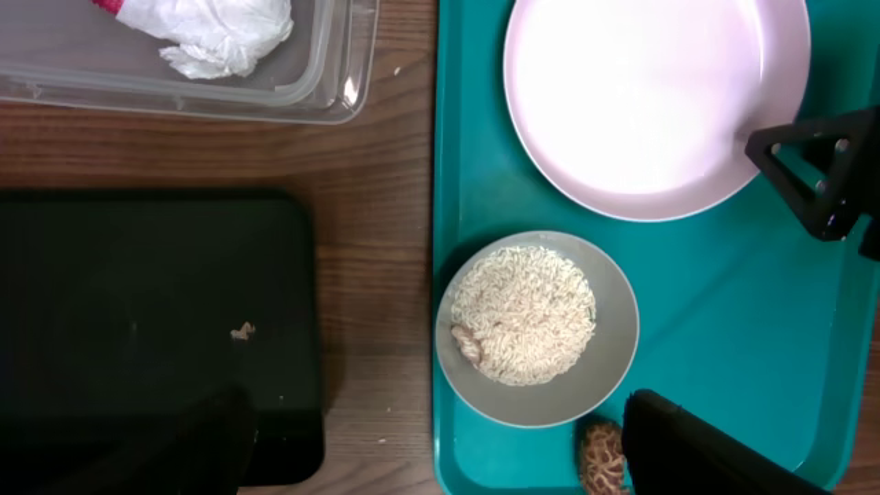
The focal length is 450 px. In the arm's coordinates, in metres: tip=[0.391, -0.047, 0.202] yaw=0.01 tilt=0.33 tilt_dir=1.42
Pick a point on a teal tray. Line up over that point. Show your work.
Teal tray: at (756, 294)
Spot straight below the gripper: (423, 258)
Offset right in the picture ~ 0.236 m
Offset up in the picture ~ -0.024 m
Picture right, in the arm's axes = (cos(yaw), sin(yaw)) = (cos(0.01), sin(0.01)) = (1.000, 0.010)
Picture up, in the arm's axes = (-sin(yaw), cos(yaw)) = (-0.010, 1.000)
Move = offset right * picture right + offset up * picture up = 0.236 * (1.000, 0.010) + (-0.024) * (-0.010, 1.000) = (0.236, -0.022) m
New position = tip + move = (0.391, -0.047) + (0.236, -0.022) = (0.627, -0.069) m
Length of the move = sqrt(0.236**2 + (-0.022)**2) = 0.237 m
Lined up before the move (within 0.02 m)? 0.237 >= 0.02, so no
